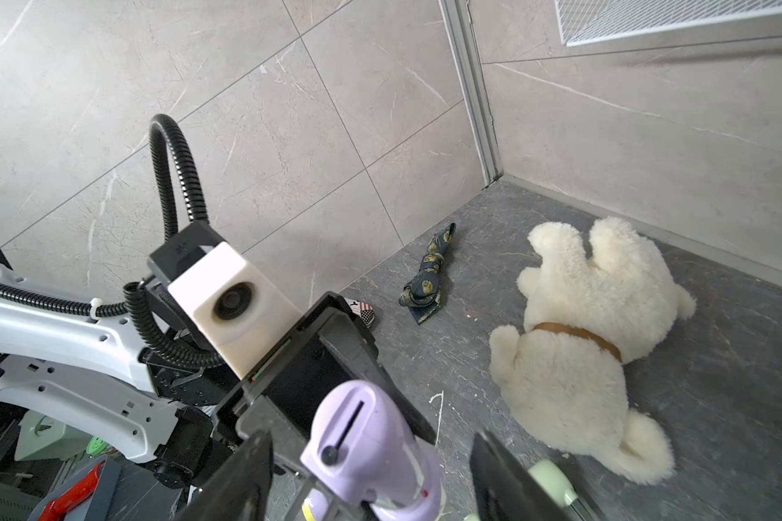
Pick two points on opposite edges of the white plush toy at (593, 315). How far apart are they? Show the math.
Physical size ≈ 23.2 cm
Edge pixels: (575, 453), (606, 218)
Size in the image = √((606 - 575)² + (453 - 218)²) = 237 px
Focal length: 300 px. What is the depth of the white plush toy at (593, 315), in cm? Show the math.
Depth = focal length · physical size / size in the image = 300 · 23.2 / 237 = 29.4 cm
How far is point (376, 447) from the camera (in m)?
0.112
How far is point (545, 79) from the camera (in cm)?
50.5
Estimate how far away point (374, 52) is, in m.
0.588
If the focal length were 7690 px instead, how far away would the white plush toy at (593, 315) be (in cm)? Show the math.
Depth = focal length · physical size / size in the image = 7690 · 23.2 / 237 = 752.8 cm
